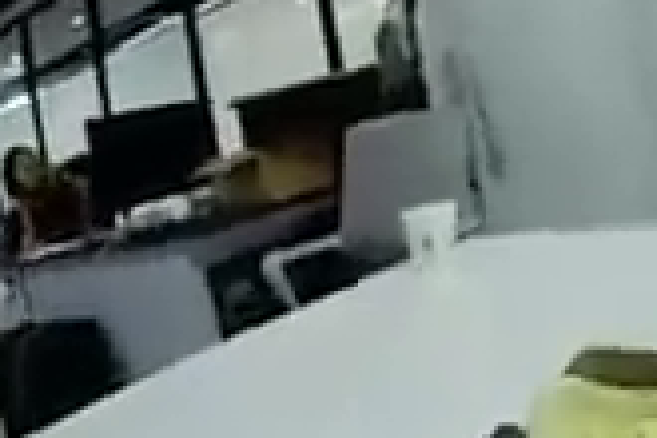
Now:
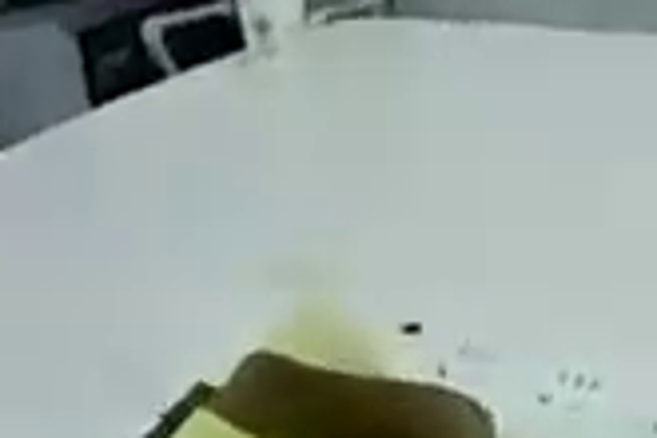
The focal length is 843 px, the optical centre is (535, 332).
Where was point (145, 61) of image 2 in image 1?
[266, 291]
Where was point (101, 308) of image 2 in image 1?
[391, 416]
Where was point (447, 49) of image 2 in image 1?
[569, 251]
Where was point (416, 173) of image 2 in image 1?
[581, 328]
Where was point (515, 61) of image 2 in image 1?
[625, 253]
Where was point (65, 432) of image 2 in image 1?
out of view
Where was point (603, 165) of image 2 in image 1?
out of view
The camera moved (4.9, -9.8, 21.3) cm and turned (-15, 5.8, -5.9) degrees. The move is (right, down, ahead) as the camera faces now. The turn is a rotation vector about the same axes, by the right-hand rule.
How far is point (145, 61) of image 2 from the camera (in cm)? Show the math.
Match in image 1: (266, 291)
Lens distortion: too large to triangulate
Estimated depth: about 193.8 cm
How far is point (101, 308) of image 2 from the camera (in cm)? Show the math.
Match in image 1: (391, 416)
Lens distortion: too large to triangulate
Estimated depth: about 37.2 cm
